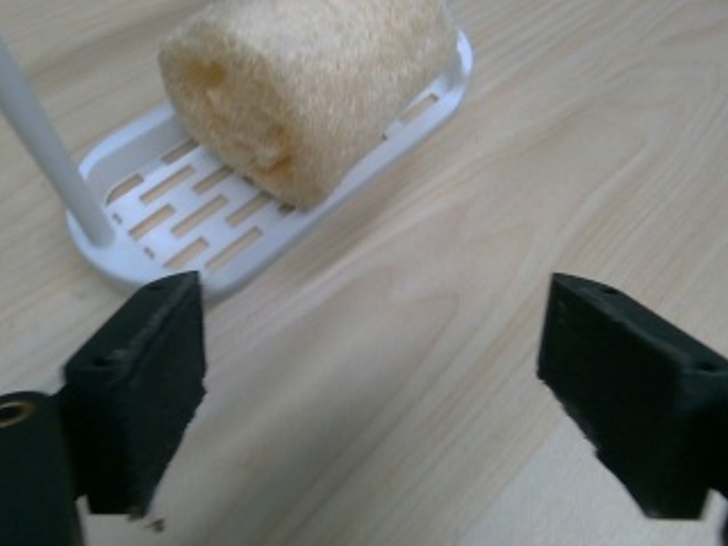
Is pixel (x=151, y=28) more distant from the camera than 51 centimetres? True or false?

false

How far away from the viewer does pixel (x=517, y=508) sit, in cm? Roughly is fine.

The depth is 14 centimetres.

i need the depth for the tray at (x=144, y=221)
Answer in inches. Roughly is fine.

Estimated at 6 inches.

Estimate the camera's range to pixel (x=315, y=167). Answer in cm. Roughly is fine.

Pixel (x=315, y=167) sits about 14 centimetres away.

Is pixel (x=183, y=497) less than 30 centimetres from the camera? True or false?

true

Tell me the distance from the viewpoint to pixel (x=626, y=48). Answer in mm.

Approximately 236 millimetres.

